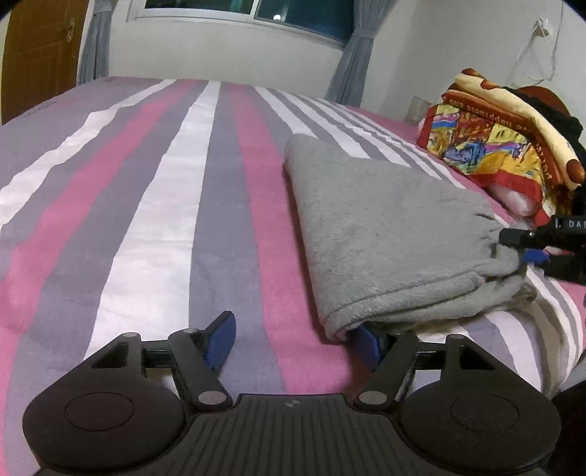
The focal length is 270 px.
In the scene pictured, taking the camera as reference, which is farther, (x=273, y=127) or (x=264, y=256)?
(x=273, y=127)

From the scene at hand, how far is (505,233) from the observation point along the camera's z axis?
0.191 m

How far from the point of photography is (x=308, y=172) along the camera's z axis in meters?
0.235

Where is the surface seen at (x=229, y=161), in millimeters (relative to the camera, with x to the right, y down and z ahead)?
(-78, -109, 313)

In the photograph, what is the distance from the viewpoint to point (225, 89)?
0.836 meters

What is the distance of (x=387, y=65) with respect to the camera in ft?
5.748

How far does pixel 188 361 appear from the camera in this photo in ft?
0.252

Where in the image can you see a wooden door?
(37, 55)

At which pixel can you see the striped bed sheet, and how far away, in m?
(154,204), 0.211 m

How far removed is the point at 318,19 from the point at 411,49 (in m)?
0.770

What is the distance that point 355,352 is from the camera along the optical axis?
0.148 metres

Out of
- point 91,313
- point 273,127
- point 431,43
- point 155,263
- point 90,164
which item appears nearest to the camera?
point 91,313

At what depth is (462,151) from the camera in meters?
0.730

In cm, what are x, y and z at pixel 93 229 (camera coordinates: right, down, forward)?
(-15.4, -1.7, 16.8)

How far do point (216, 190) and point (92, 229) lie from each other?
123 mm

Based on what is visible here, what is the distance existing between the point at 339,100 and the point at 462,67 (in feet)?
3.171

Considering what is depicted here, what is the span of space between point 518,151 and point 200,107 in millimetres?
874

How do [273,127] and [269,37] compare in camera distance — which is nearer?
[273,127]

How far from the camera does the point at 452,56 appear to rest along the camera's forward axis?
1223 mm
